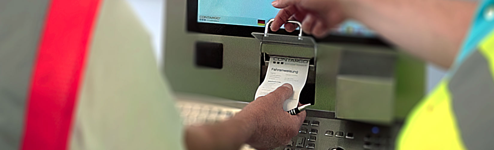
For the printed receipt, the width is 0.09 meters.
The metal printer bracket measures 0.13 meters across.
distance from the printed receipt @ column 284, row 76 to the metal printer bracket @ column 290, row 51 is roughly 0.05 meters
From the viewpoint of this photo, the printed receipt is 1.29 meters away.
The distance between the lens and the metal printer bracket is 1.28 meters.
